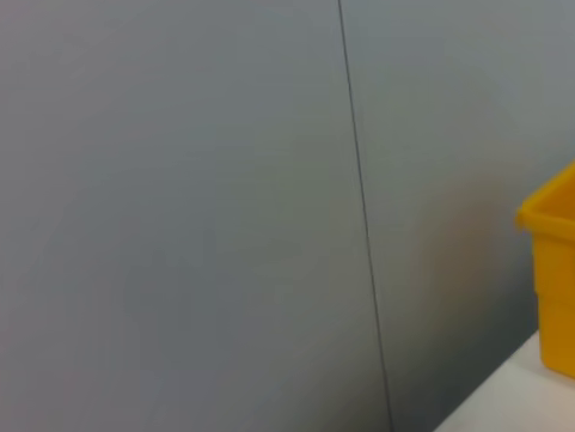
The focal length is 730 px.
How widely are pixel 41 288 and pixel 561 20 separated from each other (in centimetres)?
45.5

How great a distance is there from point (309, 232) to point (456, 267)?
6.72 inches

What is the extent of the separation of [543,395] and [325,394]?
13.1cm

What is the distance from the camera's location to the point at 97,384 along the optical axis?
317mm

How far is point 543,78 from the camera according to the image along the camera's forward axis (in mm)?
567

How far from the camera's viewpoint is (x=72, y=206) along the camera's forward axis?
0.289 metres

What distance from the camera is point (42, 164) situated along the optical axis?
0.906ft

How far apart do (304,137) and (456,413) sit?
19.5 cm

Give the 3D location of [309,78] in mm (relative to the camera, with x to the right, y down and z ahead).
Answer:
(11, -70, 369)

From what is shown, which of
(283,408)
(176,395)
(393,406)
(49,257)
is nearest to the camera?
(49,257)

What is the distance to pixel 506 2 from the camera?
0.499 metres

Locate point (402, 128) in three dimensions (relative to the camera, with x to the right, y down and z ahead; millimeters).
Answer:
(69, -53, 438)

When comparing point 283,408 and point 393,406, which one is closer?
point 283,408

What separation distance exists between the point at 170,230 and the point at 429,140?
20.6cm

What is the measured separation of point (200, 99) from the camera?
0.322 m

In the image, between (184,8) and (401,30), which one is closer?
(184,8)

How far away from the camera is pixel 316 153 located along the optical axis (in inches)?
15.15

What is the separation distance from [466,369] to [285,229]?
255 millimetres

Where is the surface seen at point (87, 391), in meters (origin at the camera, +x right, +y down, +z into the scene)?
(-0.085, 0.075, 0.315)

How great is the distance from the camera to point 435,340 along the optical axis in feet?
1.711

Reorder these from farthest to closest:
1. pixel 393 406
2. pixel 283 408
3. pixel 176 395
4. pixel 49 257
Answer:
1. pixel 393 406
2. pixel 283 408
3. pixel 176 395
4. pixel 49 257

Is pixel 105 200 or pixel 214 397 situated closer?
pixel 105 200

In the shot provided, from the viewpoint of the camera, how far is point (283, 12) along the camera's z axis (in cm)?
34.6
